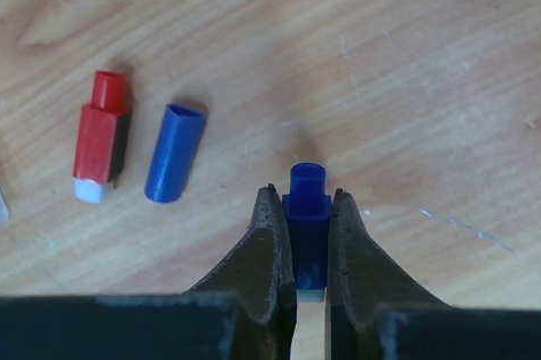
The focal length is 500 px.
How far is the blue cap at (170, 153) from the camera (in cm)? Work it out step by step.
Actual span ~ 1.2 cm
Opposite edges: (155, 150), (193, 160)
Span in pixels = sqrt((193 - 155)**2 + (160 - 150)**2) = 39 px
Depth = focal length * actual span / span in pixels = 500 * 1.2 / 39 = 15.4 cm
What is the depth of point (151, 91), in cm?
15.9
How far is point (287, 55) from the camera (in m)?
0.156
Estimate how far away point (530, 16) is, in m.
0.152
